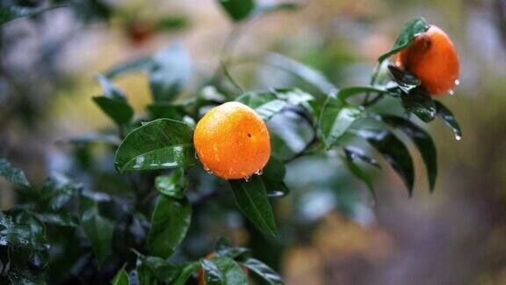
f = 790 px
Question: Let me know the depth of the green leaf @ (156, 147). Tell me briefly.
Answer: Around 0.554 metres.

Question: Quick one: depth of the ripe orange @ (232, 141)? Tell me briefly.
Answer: It's 0.537 metres away.

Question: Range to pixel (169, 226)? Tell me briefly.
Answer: Estimated at 0.608 metres.

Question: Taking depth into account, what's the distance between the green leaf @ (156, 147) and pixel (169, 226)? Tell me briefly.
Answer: About 0.082 metres.

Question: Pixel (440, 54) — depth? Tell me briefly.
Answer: It's about 0.591 metres away.

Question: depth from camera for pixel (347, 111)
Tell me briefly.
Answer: Pixel (347, 111) sits about 0.615 metres away.

